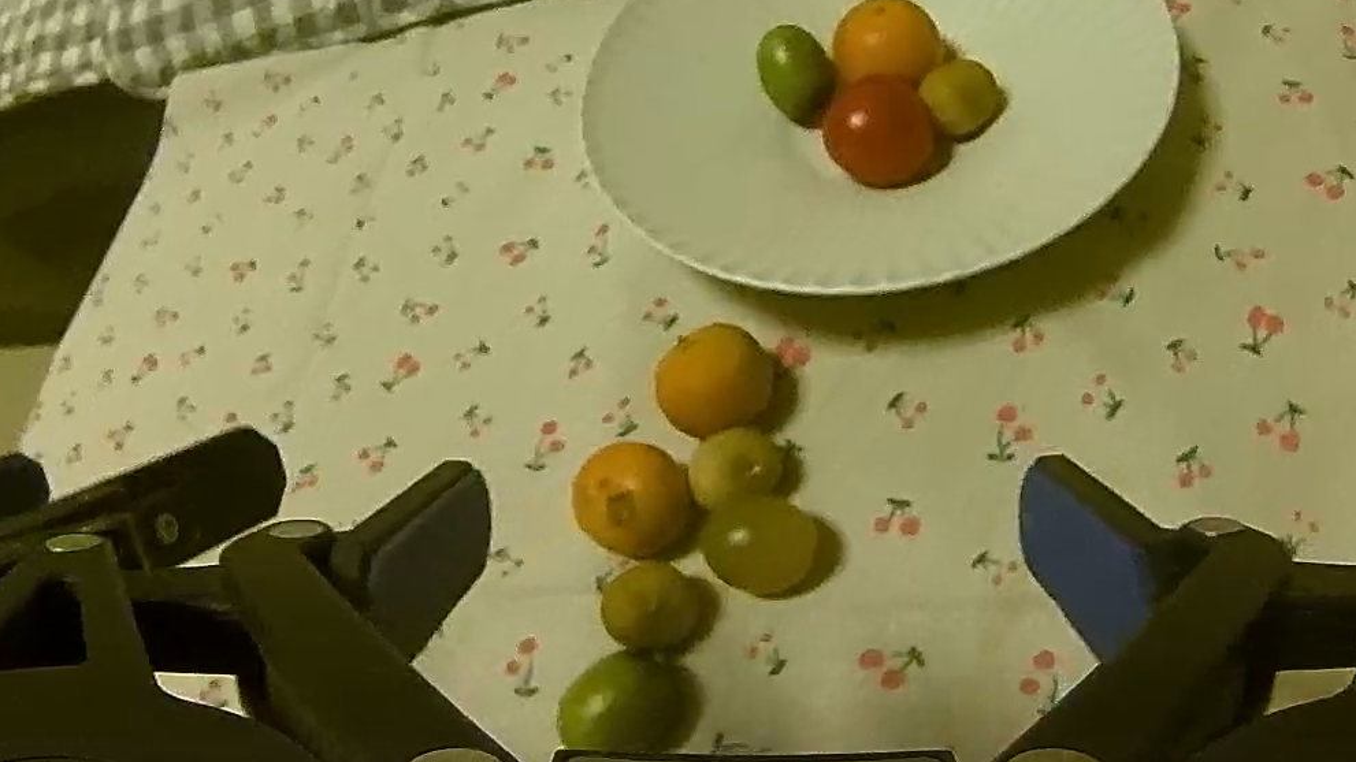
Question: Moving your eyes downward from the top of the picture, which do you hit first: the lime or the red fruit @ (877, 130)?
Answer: The red fruit

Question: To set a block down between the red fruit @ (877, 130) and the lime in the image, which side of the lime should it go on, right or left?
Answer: Right

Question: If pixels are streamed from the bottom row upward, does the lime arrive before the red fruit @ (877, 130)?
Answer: Yes

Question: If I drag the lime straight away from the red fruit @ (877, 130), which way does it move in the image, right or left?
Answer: Left

